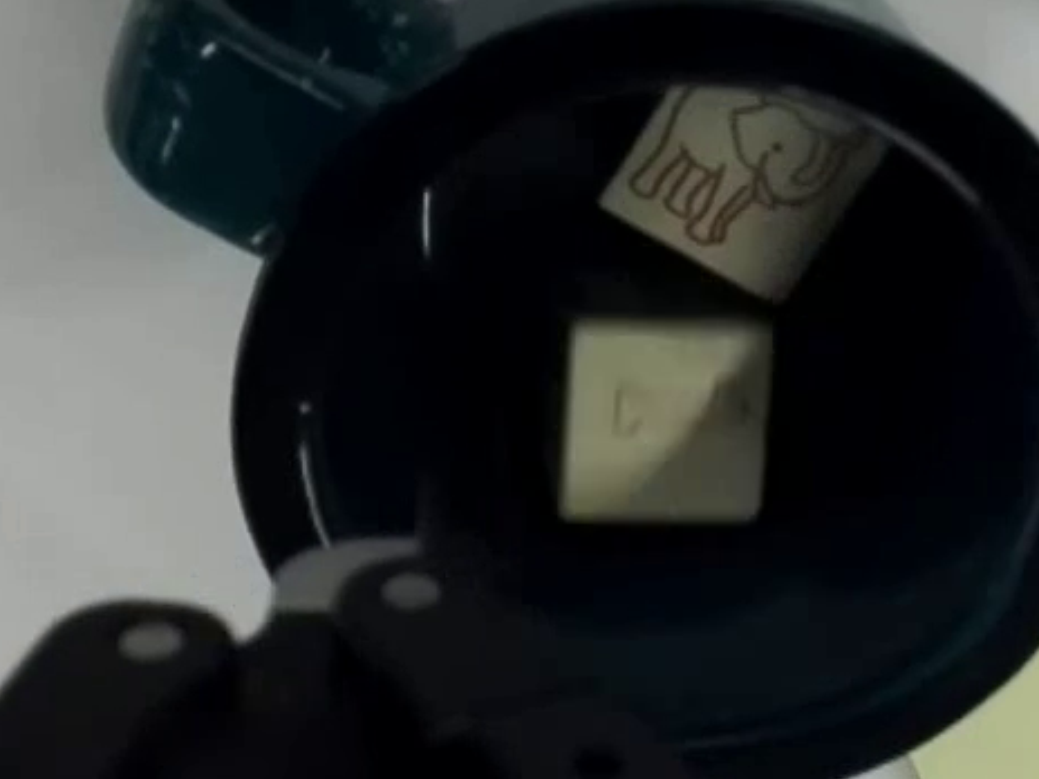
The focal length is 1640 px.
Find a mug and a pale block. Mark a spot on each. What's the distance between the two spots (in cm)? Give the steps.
Mug: pixel (381, 126), depth: about 17.9 cm
Pale block: pixel (749, 166), depth: about 22.7 cm
Offset in the image plane: about 4.7 cm
Depth offset = 22.7 - 17.9 = 4.8 cm
Total distance = sqrt(offset in the image plane^2 + depth offset^2) = sqrt(4.7^2 + 4.8^2) = 6.7 cm
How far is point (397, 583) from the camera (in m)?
0.125
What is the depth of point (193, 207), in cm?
19.6
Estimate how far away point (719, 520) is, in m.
0.238
